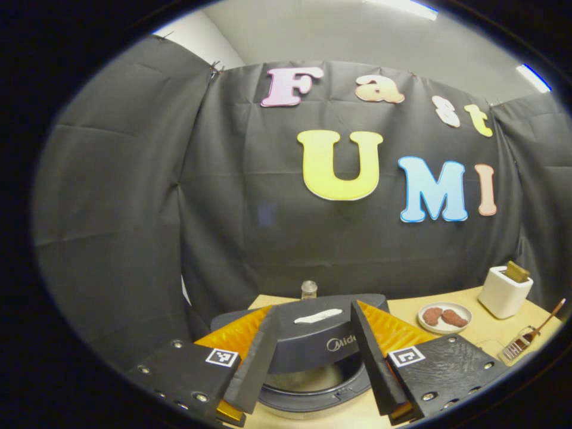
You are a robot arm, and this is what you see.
How far does the spot at (414, 304) lie from the point of view of this shot (cm)? Answer: 52.0cm.
what's the real distance the plate seen at (444, 317) to the small bottle seen at (308, 289)
Measure in cm. Answer: 46.8cm.
Compute the depth of the small bottle seen at (308, 289) in camera coordinates. Measure in cm. Answer: 48.5cm.
How much is the distance from the spot at (438, 159) to the spot at (208, 302) (cm)? Answer: 130.9cm.
Need the farther of the plate seen at (444, 317) and the spot at (386, 165) from the camera. Answer: The spot at (386, 165).
How far do you reckon the spot at (219, 145) is from the spot at (414, 304) (cm)? Answer: 108.3cm.
How far is it from the spot at (386, 165) over to the spot at (244, 337) (cm)? Answer: 74.2cm.
Could you estimate how far the spot at (208, 302) is from the camera (cm)? Answer: 80.2cm.
